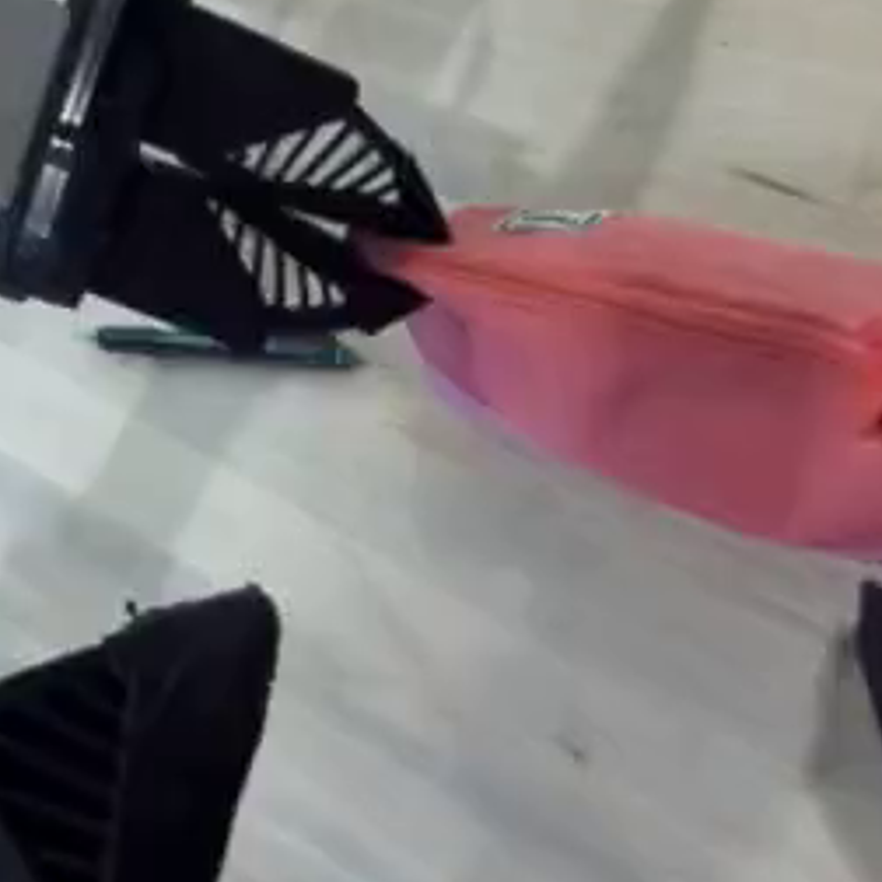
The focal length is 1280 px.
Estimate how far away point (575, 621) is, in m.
0.463
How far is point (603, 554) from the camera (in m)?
0.460
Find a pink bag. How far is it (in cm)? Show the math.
Location: (761, 376)
Opposite edges: (704, 517), (724, 231)
Apparent size = √((724 - 704)² + (517 - 231)²) = 287 px
Actual size ≈ 8.8 cm
Depth = focal length · actual size / apparent size = 1280 · 8.8 / 287 = 39.2 cm
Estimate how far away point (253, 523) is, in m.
0.530
